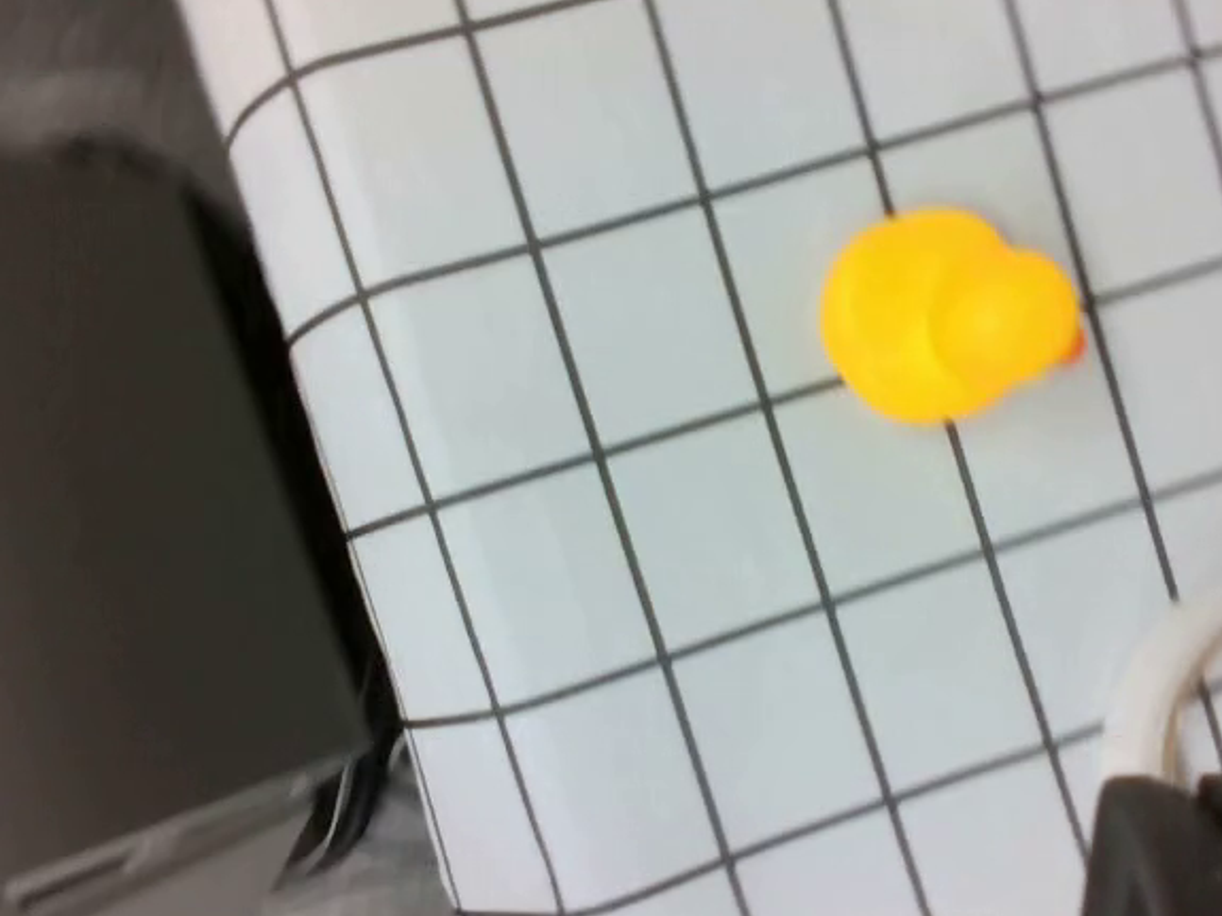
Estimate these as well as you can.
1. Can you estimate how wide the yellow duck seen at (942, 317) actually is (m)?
0.053 m
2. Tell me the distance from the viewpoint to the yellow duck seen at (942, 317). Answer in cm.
28.4 cm
